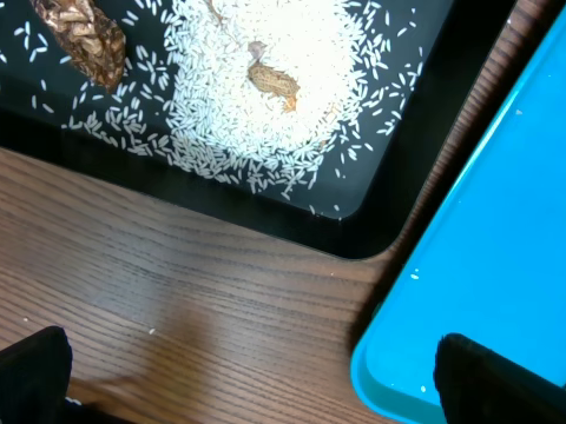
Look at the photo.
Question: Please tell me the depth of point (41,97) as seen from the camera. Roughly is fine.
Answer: 8 in

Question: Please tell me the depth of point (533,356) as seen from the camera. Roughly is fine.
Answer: 12 in

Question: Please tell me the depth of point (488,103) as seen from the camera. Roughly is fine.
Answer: 9 in

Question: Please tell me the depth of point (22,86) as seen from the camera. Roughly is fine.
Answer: 8 in

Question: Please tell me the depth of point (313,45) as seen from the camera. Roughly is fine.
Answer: 8 in

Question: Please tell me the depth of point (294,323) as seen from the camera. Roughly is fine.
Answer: 11 in

